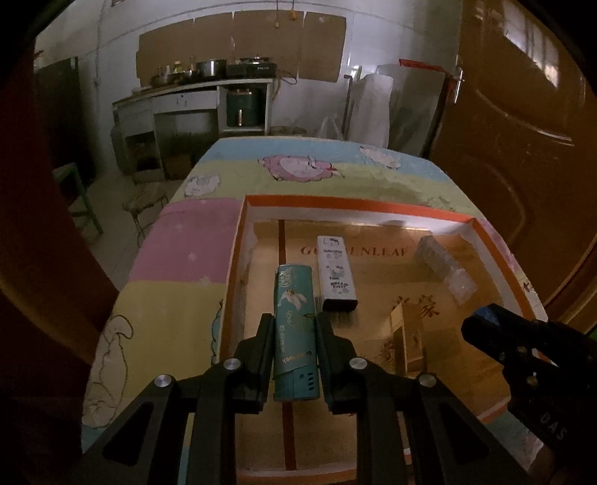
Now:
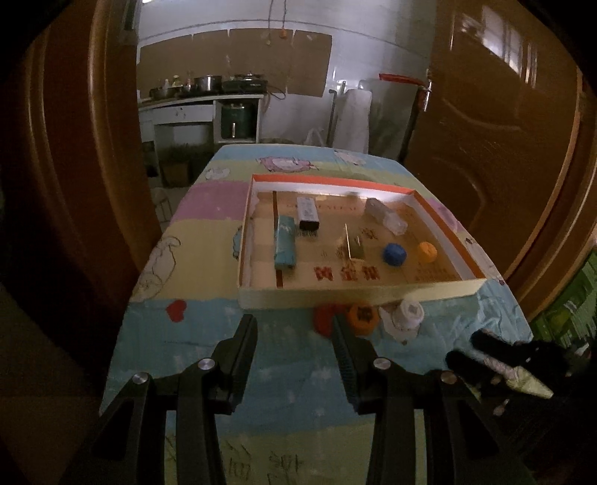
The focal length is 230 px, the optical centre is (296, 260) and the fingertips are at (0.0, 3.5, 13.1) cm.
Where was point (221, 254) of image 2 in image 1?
[192, 358]
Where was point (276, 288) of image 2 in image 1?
[285, 472]
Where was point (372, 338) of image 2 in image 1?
out of view
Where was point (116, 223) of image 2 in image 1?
[32, 322]
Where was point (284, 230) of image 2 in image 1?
[292, 306]
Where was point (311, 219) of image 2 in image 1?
[344, 295]
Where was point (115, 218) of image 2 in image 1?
[28, 317]
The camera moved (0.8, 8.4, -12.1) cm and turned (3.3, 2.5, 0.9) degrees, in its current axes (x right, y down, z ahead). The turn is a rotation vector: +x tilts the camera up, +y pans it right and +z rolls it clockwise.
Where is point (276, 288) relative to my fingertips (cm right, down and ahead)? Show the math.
Match in image 1: (285, 472)
Lens distortion: too large to triangulate
Depth ≈ 18.3 cm
Right of the camera = (x - centre x) * depth / focal length = (276 - 296) * 18.3 / 230 = -1.6 cm
Down from the camera = (y - centre y) * depth / focal length = (288 - 260) * 18.3 / 230 = 2.2 cm
Offset = (right, down, depth) - fingertips = (-1.6, 2.2, 18.3) - (0.0, 3.5, 13.1) = (-1.6, -1.3, 5.2) cm
Between the fingers? no
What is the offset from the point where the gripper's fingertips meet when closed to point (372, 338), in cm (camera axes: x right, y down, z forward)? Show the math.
Match in image 1: out of view, so can't triangulate
Depth ≈ 19.2 cm
Right of the camera ≈ 6.9 cm
Down from the camera ≈ 7.1 cm
Offset = (right, down, depth) - fingertips = (6.9, 7.1, 19.2) - (0.0, 3.5, 13.1) = (6.9, 3.6, 6.1) cm
Between the fingers? no
